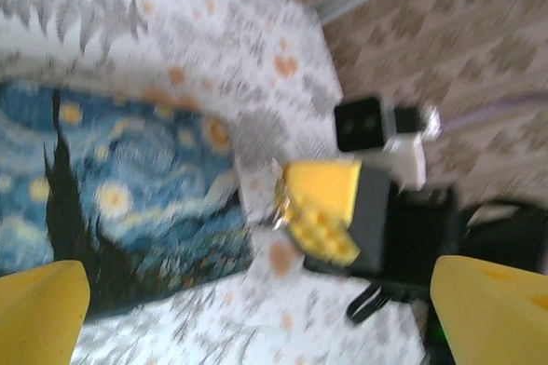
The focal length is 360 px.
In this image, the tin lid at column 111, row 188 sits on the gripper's left.
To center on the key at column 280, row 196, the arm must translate right.
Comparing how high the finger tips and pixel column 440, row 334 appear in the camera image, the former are higher.
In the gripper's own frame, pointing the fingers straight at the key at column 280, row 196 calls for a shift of 12 mm to the right and 37 mm down.
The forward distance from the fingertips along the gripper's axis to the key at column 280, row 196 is 91 mm.
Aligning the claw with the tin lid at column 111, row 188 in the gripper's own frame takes 84 mm to the left and 44 mm down.
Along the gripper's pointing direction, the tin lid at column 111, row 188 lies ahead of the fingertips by 108 mm.
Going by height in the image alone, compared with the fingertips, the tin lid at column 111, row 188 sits higher.
